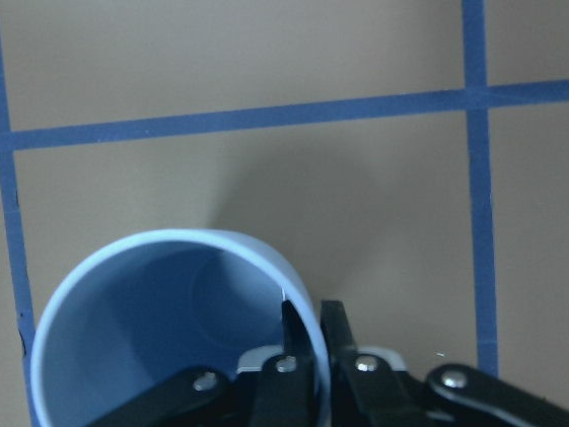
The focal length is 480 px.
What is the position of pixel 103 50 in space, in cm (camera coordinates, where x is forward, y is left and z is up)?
(23.7, 9.0, 8.2)

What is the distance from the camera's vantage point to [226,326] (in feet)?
0.77

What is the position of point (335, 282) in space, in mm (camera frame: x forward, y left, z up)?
(235, -25, -34)

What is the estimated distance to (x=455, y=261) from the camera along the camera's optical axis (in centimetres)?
22.8

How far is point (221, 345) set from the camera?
0.23m

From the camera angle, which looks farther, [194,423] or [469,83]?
[469,83]

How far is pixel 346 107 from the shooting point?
0.23 meters

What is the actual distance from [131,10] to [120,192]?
90 mm

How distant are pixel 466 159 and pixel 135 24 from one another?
0.567ft

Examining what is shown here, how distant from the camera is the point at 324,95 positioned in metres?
0.23

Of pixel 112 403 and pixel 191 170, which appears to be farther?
pixel 191 170

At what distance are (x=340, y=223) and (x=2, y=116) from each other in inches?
7.22

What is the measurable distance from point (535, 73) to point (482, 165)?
47 mm

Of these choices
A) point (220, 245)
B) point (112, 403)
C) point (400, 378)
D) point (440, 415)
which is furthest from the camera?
point (112, 403)

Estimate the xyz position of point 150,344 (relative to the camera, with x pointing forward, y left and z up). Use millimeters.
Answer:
(198, 56, -55)

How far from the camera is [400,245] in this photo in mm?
230

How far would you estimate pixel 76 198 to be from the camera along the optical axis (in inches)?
9.67

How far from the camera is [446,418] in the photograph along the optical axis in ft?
0.28

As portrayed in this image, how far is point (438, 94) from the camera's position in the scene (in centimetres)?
22.2

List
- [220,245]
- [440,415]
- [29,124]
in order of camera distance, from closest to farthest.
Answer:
[440,415]
[220,245]
[29,124]

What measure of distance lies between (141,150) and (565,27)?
206mm

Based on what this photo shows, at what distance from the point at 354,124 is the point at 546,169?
91mm
